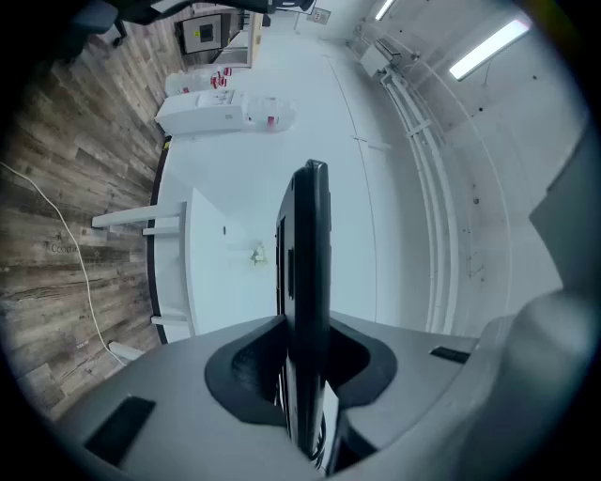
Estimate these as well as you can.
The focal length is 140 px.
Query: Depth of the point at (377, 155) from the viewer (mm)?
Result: 1701 millimetres
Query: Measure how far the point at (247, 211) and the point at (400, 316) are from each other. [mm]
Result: 2378 millimetres
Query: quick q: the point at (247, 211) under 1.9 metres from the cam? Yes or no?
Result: yes
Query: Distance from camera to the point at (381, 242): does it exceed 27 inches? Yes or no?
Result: yes
